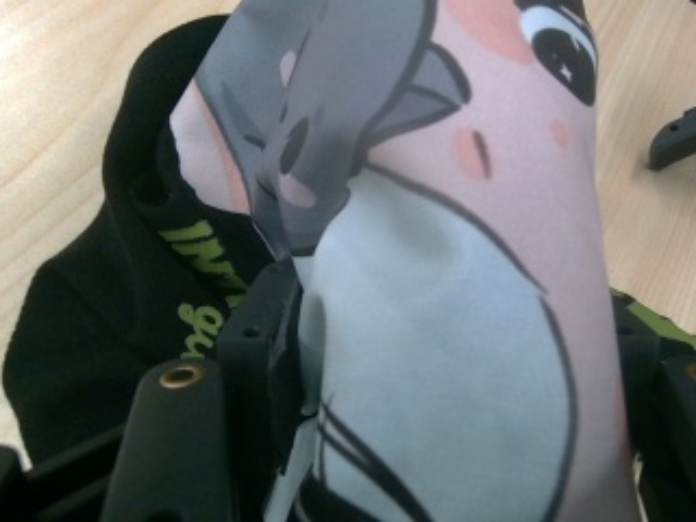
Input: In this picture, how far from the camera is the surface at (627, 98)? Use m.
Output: about 0.215 meters
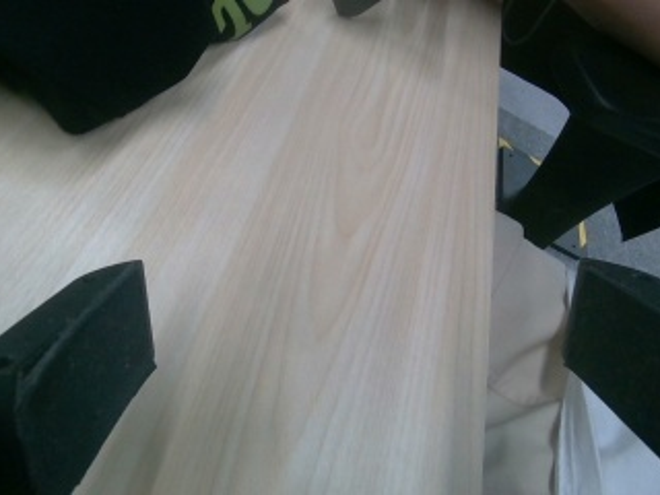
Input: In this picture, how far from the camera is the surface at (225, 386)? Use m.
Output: about 0.132 meters
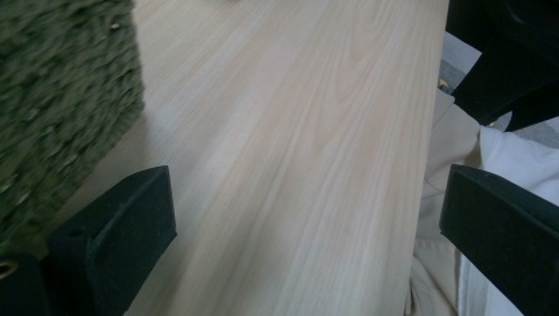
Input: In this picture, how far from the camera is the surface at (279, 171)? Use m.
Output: about 0.150 meters
